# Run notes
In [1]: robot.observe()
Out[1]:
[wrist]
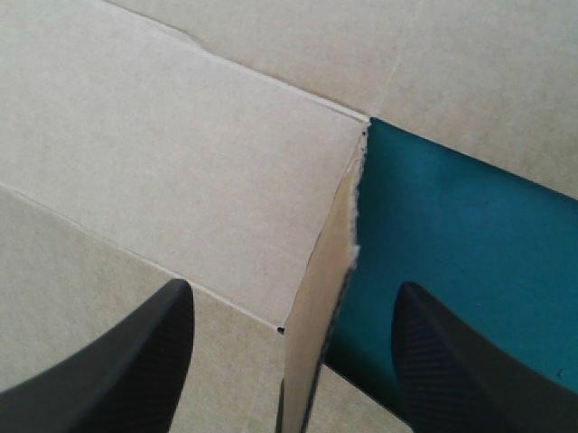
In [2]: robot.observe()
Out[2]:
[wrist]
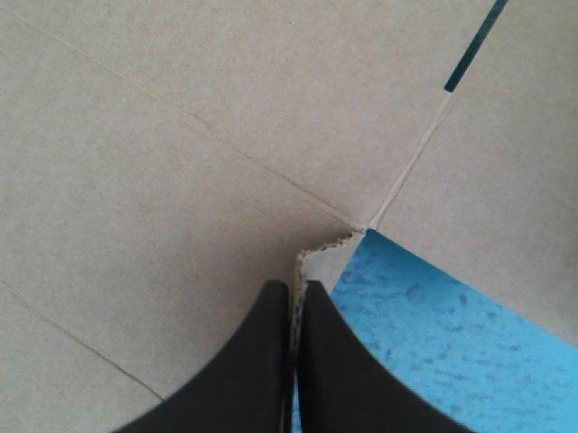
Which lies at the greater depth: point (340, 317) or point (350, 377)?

Point (340, 317)

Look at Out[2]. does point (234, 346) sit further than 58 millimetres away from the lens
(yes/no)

Yes

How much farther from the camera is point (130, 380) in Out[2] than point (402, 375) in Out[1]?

78 millimetres

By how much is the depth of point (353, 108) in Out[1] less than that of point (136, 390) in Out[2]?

27 millimetres

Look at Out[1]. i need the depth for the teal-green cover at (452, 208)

163 millimetres

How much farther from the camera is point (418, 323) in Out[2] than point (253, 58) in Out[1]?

45 millimetres

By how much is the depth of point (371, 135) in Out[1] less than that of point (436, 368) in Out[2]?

52 millimetres

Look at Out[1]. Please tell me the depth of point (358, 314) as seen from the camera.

198 millimetres

